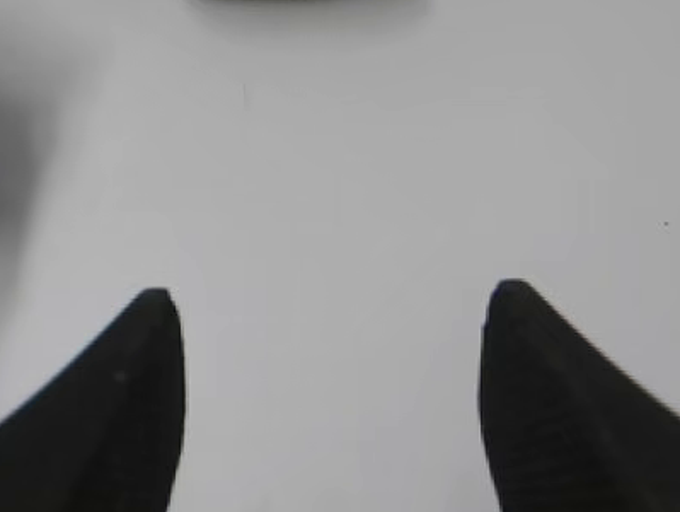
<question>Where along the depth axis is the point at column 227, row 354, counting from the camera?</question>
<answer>about 0.356 m</answer>
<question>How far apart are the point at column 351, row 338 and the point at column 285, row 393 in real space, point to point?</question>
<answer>about 0.036 m</answer>
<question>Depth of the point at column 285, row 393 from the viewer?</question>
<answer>about 0.347 m</answer>
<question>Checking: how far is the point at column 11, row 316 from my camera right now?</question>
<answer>about 0.365 m</answer>
